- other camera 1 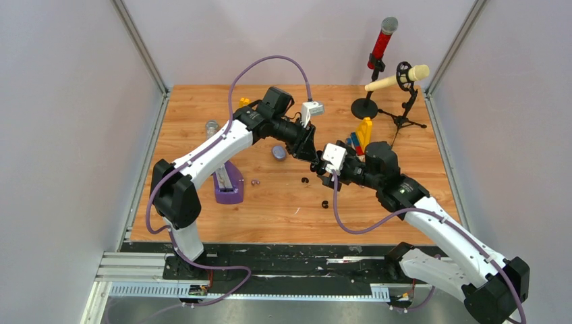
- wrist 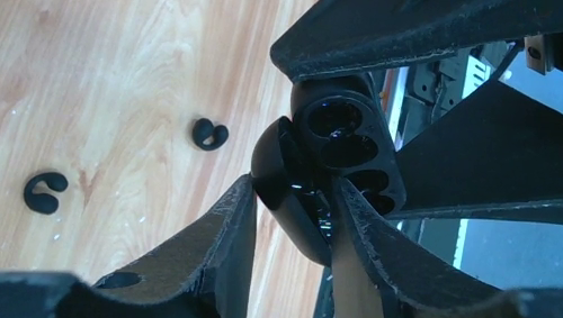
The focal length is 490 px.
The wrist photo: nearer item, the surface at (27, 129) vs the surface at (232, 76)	surface at (27, 129)
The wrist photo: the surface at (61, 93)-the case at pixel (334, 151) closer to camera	case at pixel (334, 151)
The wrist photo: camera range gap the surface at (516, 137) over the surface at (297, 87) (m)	0.04
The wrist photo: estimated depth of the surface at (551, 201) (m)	0.15
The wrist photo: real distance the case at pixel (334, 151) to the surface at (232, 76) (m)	0.25
